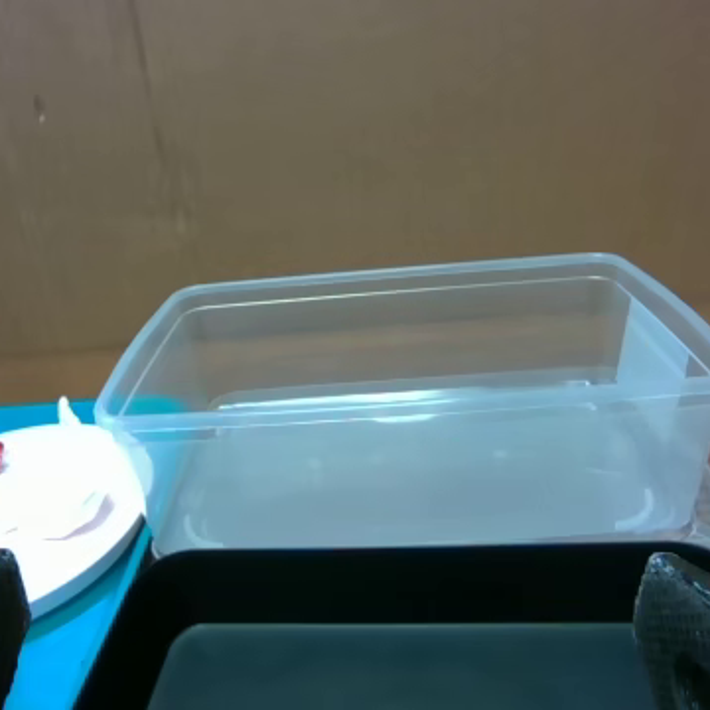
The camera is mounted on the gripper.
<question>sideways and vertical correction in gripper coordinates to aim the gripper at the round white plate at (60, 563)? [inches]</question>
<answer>Left by 6in and down by 7in</answer>
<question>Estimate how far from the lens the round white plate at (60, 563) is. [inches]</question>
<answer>14in</answer>
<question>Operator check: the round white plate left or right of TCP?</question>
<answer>Left</answer>
